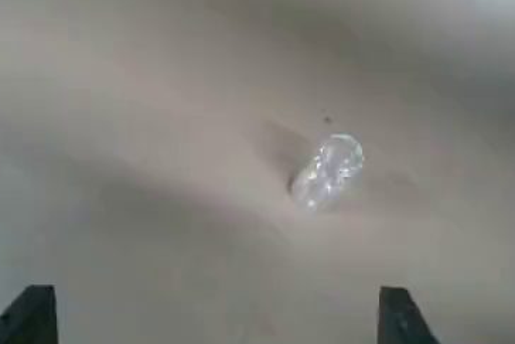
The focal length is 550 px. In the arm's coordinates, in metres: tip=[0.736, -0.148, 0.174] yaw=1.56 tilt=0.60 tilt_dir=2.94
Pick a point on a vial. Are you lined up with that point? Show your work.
Vial: at (338, 159)
Going straight down, the gripper lands at: (202, 341)
Error right in the image ≈ 0.087 m
Error up in the image ≈ 0.115 m
Image right, in the arm's axes = (cos(yaw), sin(yaw)) = (cos(1.56), sin(1.56)) = (0.011, 1.000)
Image up, in the arm's axes = (-sin(yaw), cos(yaw)) = (-1.000, 0.011)
Move = error right * image right + error up * image up = 0.087 * (0.011, 1.000) + 0.115 * (-1.000, 0.011) = (-0.114, 0.088) m
New position = tip + move = (0.736, -0.148) + (-0.114, 0.088) = (0.622, -0.060) m
Distance to move = sqrt((-0.114)^2 + 0.088^2) = 0.144 m
Lined up (within 0.02 m)? 0.144 >= 0.02, so no
